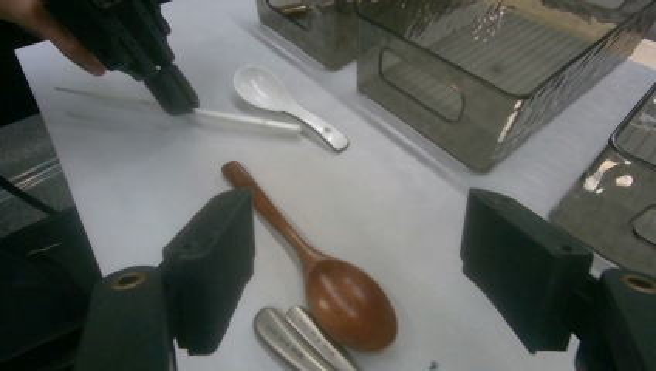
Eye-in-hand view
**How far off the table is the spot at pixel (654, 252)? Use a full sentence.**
Measured up from the table, the spot at pixel (654, 252) is at 3.0 centimetres.

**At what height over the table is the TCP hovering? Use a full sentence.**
The tool tip's height over the table is 11.8 centimetres.

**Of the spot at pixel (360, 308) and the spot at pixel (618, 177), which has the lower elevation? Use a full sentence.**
The one that's lower is the spot at pixel (360, 308).

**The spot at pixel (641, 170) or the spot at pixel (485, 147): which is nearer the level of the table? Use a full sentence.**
The one that's lower is the spot at pixel (485, 147).

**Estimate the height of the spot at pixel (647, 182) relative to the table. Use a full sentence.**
The spot at pixel (647, 182) is 6.8 centimetres above the table.

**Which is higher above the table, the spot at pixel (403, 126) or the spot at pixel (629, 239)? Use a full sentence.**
The one that's higher is the spot at pixel (629, 239).

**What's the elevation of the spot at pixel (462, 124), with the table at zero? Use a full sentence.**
Measured up from the table, the spot at pixel (462, 124) is at 3.8 centimetres.

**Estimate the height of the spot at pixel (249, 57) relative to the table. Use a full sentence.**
The spot at pixel (249, 57) is 0.0 centimetres above the table.

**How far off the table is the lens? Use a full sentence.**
The camera is 21.2 centimetres above the table.

